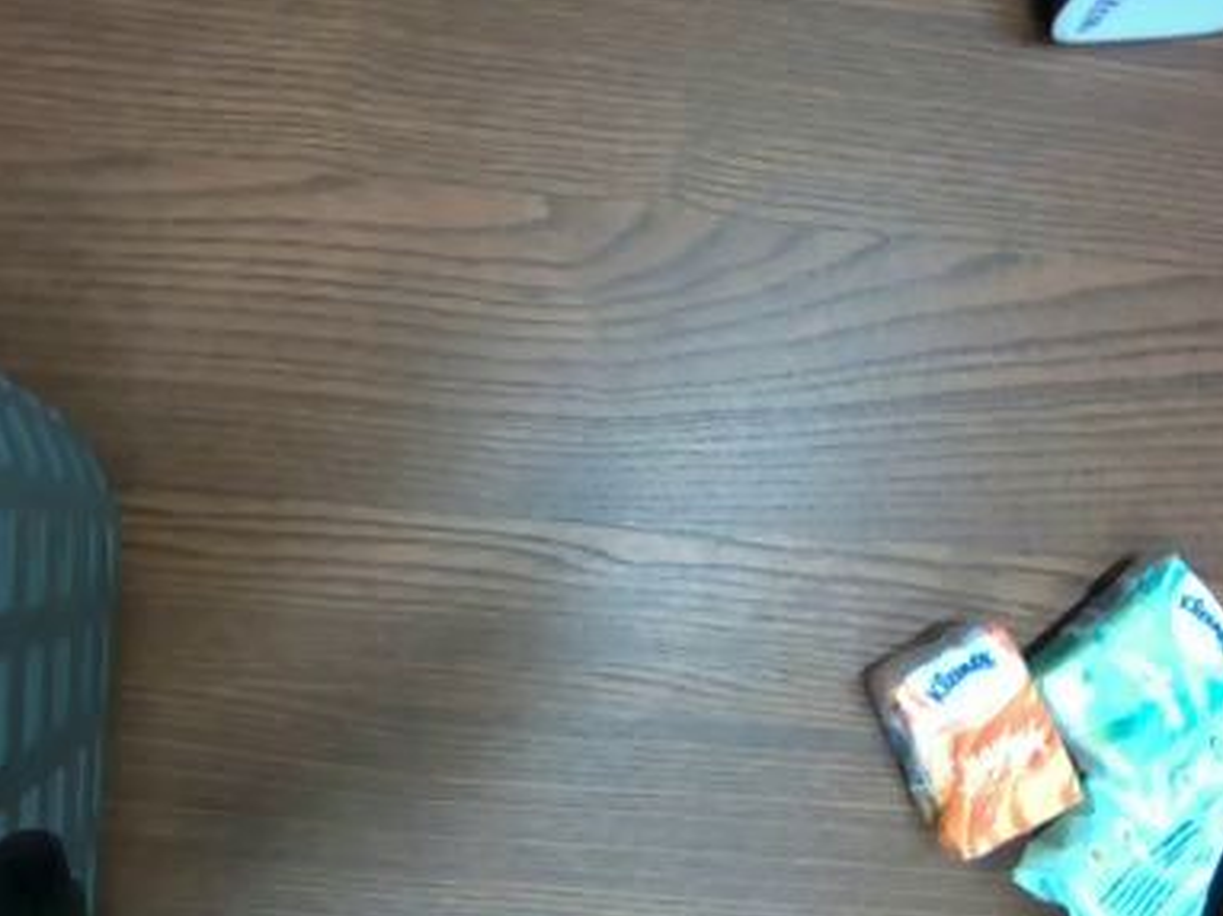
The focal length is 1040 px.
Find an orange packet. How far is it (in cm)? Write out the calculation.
Pixel: (978, 744)
Opposite edges: (923, 637), (1021, 835)
Apparent size = √((1021 − 923)² + (835 − 637)²) = 221 px
True size ≈ 8.0 cm
Distance from the camera = focal length × true size / apparent size = 1040 × 8.0 / 221 = 37.6 cm
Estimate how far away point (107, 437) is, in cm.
38.0
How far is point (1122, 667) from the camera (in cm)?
38.3
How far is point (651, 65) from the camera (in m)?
0.399
